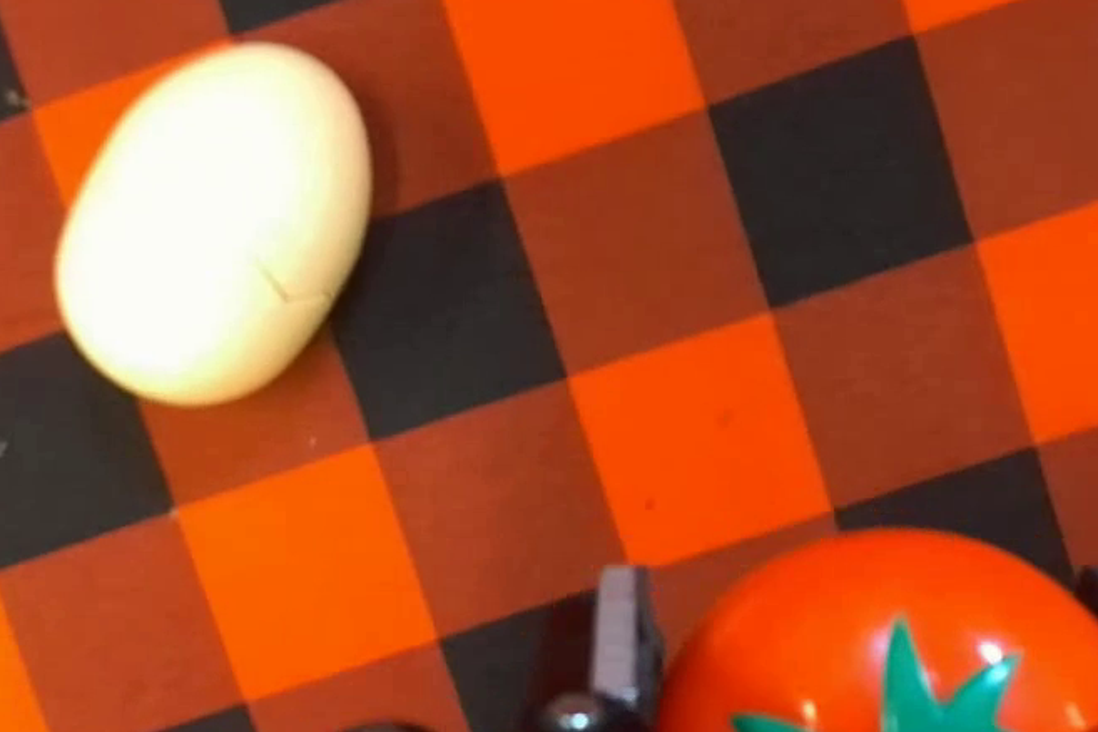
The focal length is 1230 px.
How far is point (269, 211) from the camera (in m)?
0.205
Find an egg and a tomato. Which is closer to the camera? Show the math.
Egg: at (213, 233), depth ≈ 20.2 cm
Tomato: at (896, 684), depth ≈ 14.3 cm
Depths: 14.3 < 20.2
Answer: tomato
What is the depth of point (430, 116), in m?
0.238
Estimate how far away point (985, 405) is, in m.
0.237
